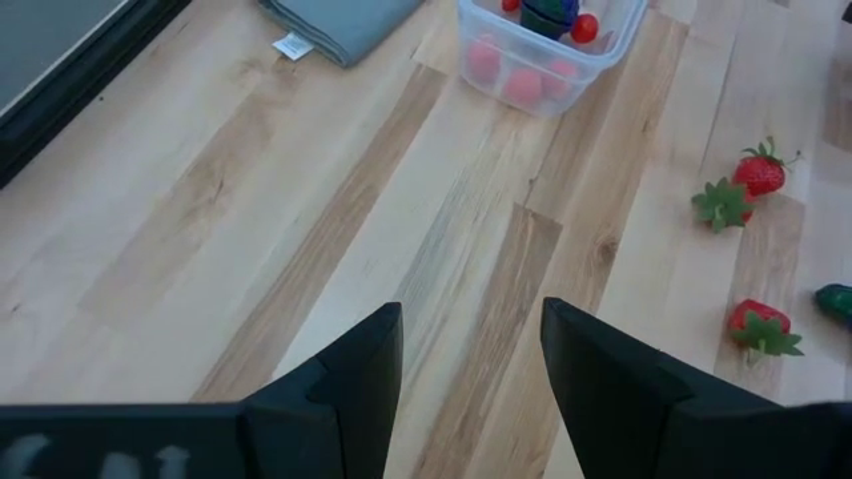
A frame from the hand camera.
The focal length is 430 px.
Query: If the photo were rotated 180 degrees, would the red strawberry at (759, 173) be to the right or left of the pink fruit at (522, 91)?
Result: left
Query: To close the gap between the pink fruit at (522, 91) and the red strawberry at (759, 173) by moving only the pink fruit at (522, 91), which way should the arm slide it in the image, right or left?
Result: right
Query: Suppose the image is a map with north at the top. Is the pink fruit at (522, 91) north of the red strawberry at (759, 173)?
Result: yes
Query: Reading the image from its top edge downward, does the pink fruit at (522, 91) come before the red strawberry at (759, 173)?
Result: yes
